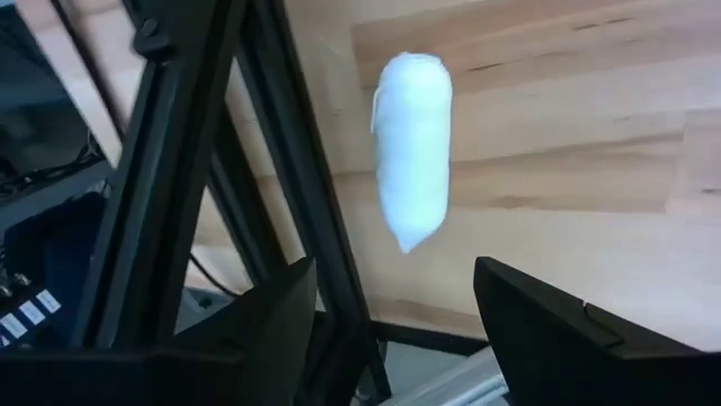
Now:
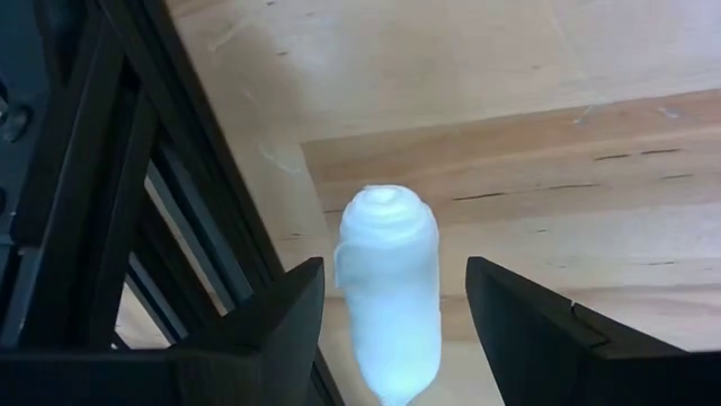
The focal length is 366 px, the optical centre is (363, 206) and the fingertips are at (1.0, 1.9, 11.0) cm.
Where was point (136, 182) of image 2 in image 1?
[228, 56]
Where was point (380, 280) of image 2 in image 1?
[406, 119]
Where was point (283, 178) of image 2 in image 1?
[332, 59]
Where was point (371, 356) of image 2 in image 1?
[393, 190]
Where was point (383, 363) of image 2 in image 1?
[403, 197]
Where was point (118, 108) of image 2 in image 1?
out of view
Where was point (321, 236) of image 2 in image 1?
[357, 111]
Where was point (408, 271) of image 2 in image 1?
[427, 110]
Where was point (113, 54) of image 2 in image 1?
out of view
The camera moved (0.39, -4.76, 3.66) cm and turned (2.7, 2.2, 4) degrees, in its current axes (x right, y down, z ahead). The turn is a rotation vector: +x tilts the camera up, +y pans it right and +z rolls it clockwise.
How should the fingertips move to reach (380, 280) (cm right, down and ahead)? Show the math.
In image 1: (406, 119)
Lens distortion: small
Without the rotation = (406, 119) rotated by (-2.7, -2.2, -4) degrees = (386, 135)
Parallax in y = 135 - 280 = -145 px
Pixels from centre = 135 - 206 = -71 px
Depth = (focal length * move down - pixels from centre * move ahead) / parallax = (366 * (-4.76) - (-71) * 3.66) / (-145) = (-1742.16 - (-259.86)) / (-145) = -1482.3 / (-145) = 10.2 cm
Right of the camera = (x - centre x) * depth / focal length = (380 - 363) * 10.2 / 366 = 0.5 cm
Down from the camera = (y - centre y) * depth / focal length = (280 - 206) * 10.2 / 366 = 2.1 cm
From the fingertips = (right, down, depth) - fingertips = (0.5, 2.1, 10.2) - (1.0, 1.9, 11.0) = (-0.5, 0.2, -0.8) cm
Between the fingers? yes
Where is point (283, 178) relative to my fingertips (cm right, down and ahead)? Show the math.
In image 1: (332, 59)
Lens distortion: small
Without the rotation = (332, 59) rotated by (-2.7, -2.2, -4) degrees = (309, 81)
Parallax in y = 81 - 178 = -97 px
Pixels from centre = 81 - 206 = -125 px
Depth = (focal length * move down - pixels from centre * move ahead) / parallax = (366 * (-4.76) - (-125) * 3.66) / (-97) = (-1742.16 - (-457.5)) / (-97) = -1284.66 / (-97) = 13.2 cm
Right of the camera = (x - centre x) * depth / focal length = (283 - 363) * 13.2 / 366 = -2.9 cm
Down from the camera = (y - centre y) * depth / focal length = (178 - 206) * 13.2 / 366 = -1.0 cm
From the fingertips = (right, down, depth) - fingertips = (-2.9, -1.0, 13.2) - (1.0, 1.9, 11.0) = (-3.9, -2.9, 2.2) cm
Between the fingers? no
